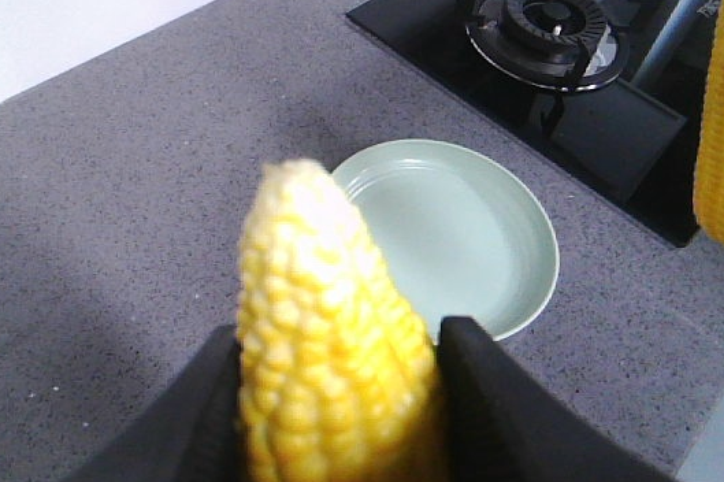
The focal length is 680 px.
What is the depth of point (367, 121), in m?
0.647
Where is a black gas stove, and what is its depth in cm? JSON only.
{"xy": [567, 22], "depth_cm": 72.0}
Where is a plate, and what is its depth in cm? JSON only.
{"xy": [463, 234], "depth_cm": 56.9}
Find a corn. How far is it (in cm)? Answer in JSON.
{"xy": [342, 401], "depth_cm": 9.6}
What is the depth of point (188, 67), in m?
0.661
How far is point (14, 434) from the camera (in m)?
0.436
